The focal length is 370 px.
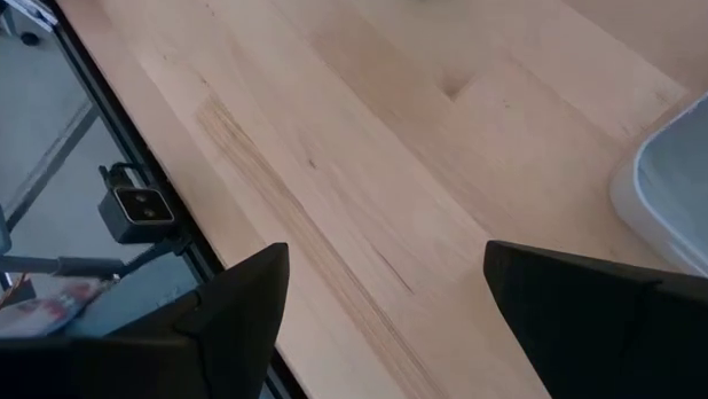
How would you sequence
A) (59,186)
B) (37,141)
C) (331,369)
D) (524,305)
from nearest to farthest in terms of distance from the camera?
(524,305) → (331,369) → (59,186) → (37,141)

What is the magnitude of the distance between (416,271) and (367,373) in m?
0.086

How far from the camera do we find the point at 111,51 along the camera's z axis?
41.9cm

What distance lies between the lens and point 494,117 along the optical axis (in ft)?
0.839

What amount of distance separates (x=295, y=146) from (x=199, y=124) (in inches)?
4.37

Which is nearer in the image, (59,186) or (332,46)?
(332,46)

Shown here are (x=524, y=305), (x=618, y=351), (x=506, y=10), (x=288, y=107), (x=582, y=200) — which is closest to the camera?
(x=618, y=351)

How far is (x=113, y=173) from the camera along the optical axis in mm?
353

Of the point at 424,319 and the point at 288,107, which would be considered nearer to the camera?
the point at 424,319

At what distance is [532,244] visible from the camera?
0.241m

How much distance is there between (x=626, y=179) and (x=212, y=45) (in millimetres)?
355

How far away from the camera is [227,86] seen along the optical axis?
34.9cm

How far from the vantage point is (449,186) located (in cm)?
26.4

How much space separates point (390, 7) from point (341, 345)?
267mm

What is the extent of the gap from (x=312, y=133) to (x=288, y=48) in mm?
83

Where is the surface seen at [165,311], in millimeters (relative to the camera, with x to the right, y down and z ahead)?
(-33, 20, 66)

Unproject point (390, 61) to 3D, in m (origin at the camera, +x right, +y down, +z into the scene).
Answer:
(0.028, -0.107, 0.288)

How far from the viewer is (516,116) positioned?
0.250 m

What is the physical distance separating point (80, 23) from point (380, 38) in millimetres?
391

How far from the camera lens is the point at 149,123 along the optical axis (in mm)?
386

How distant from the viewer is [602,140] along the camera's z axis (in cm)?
23.0

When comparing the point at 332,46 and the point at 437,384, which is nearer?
the point at 437,384

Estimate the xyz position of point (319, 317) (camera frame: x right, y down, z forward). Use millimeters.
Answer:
(-28, 93, 296)
